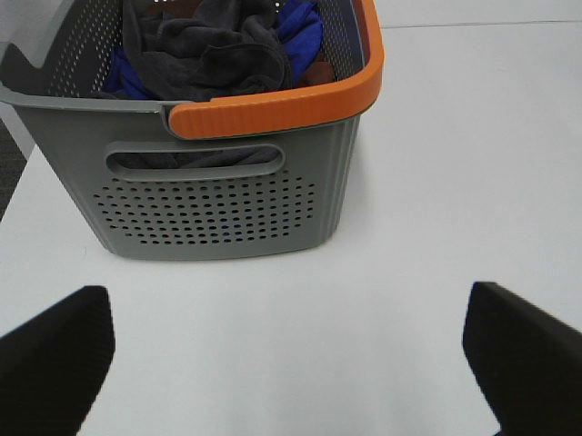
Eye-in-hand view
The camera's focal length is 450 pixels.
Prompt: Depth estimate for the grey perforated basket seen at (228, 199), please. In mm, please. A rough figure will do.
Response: 345

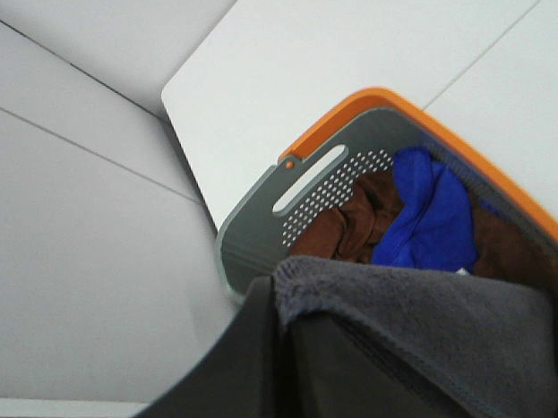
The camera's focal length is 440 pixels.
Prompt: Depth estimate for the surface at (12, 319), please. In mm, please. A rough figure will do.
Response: 417

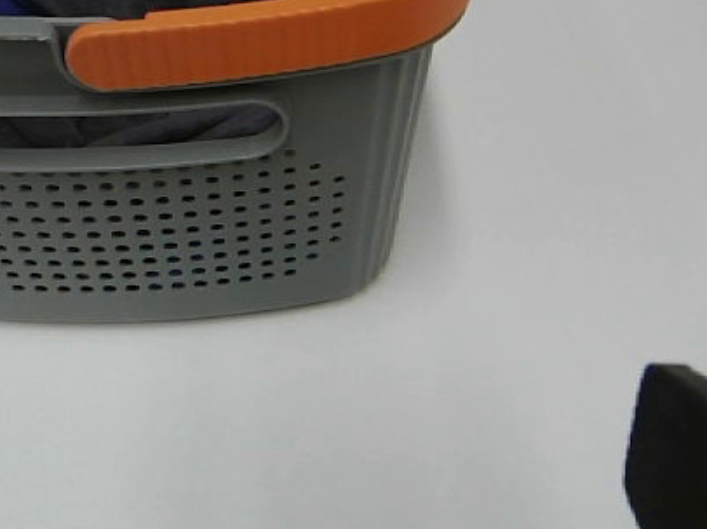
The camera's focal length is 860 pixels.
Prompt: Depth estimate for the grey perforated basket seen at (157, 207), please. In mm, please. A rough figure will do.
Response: 339

